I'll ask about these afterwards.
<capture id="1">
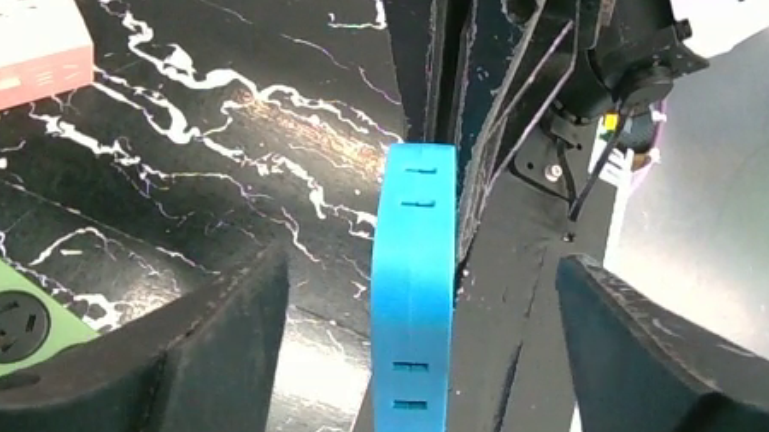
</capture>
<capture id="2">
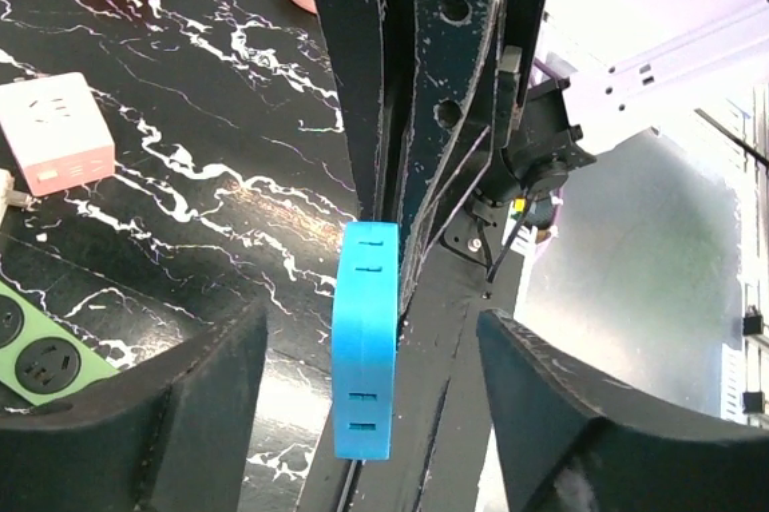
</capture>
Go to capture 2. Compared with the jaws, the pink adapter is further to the left in the image.
